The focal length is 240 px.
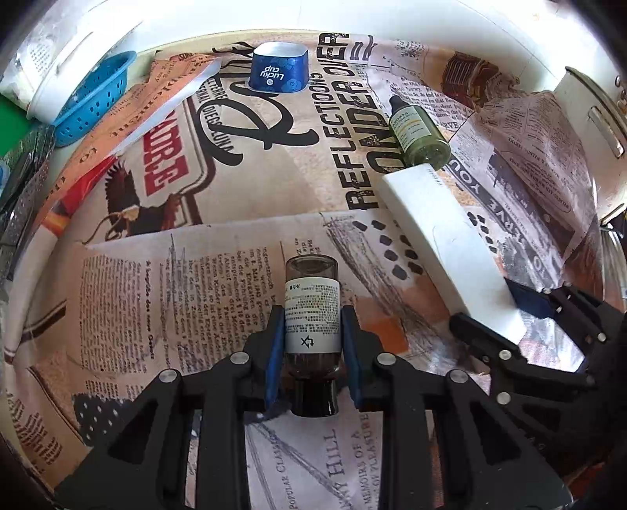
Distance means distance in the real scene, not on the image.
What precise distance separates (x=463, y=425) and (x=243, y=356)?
0.247 feet

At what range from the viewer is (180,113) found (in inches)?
6.95

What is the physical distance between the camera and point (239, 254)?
0.13 metres

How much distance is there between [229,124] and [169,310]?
15.2cm

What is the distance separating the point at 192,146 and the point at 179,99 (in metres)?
0.09

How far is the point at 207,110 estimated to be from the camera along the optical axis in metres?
0.18

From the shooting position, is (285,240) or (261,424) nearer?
(261,424)

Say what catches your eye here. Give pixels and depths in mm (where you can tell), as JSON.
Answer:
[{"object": "green dropper bottle", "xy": [417, 133], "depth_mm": 149}, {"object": "small brown glass bottle", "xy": [312, 334]}, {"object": "newsprint-patterned tablecloth", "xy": [220, 173], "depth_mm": 152}]

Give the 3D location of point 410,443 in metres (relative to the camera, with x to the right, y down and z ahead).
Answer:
(0.024, 0.046, 0.042)

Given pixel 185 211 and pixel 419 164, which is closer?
pixel 185 211

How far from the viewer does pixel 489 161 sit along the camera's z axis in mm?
206

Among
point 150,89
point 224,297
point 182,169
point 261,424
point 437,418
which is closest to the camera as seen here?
point 437,418

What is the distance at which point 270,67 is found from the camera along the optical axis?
176mm

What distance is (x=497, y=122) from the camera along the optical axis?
224mm

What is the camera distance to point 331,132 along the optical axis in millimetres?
181

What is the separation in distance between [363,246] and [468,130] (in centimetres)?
23.1

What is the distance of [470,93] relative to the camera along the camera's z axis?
10.20 inches

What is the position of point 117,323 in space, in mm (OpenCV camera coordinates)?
(-115, 40, 105)
